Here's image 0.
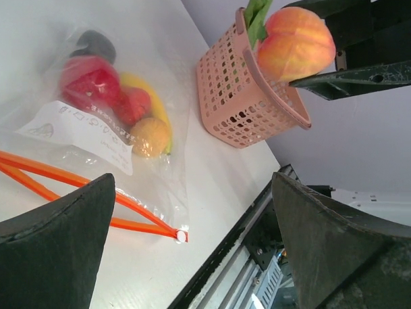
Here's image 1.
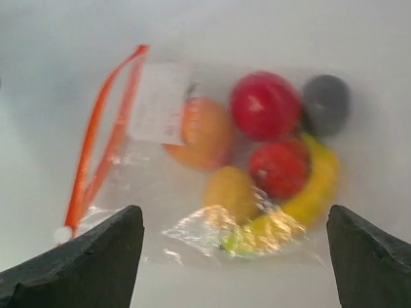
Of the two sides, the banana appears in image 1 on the right.
